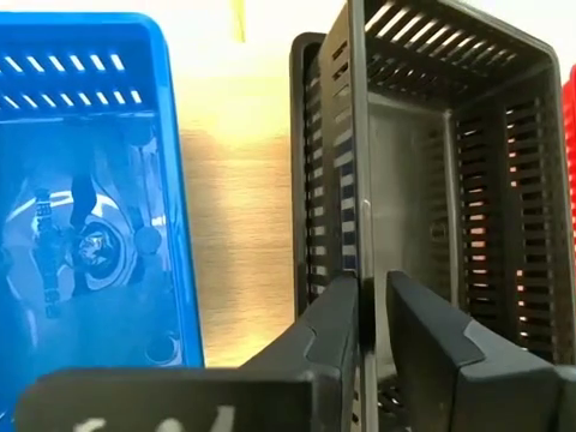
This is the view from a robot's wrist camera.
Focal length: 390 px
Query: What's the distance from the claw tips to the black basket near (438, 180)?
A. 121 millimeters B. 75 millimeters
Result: A
